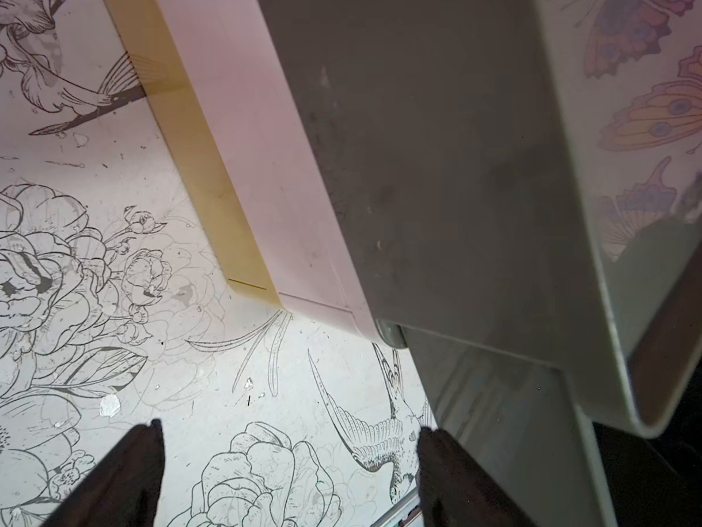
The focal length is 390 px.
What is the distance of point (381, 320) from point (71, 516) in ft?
0.313

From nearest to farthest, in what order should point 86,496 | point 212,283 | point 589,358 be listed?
1. point 86,496
2. point 589,358
3. point 212,283

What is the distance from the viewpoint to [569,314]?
0.273 feet

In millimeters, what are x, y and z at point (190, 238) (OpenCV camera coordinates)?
(-102, -15, 233)

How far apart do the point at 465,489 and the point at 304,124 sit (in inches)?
3.67

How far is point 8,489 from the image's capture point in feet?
0.603

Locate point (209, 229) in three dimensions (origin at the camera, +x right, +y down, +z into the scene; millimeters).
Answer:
(-88, -20, 228)

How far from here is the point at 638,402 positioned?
0.097 m

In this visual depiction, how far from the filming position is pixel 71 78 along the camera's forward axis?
0.610 ft

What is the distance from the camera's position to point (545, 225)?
78mm

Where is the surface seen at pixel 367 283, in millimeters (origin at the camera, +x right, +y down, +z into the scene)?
(4, 6, 130)

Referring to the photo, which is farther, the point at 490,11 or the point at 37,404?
the point at 37,404

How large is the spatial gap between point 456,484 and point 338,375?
22.9 cm

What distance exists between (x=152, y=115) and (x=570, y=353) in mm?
229

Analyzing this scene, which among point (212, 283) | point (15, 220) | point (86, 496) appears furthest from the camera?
point (212, 283)

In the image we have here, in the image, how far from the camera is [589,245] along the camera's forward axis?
74mm

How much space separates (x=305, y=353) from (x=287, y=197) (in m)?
0.172

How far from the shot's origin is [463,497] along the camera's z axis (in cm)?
8.7

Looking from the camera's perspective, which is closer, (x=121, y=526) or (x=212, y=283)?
(x=121, y=526)

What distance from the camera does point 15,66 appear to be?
0.558 ft

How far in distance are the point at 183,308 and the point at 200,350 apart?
0.028 meters

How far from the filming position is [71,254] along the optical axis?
19.3 cm

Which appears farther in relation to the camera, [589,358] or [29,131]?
[29,131]
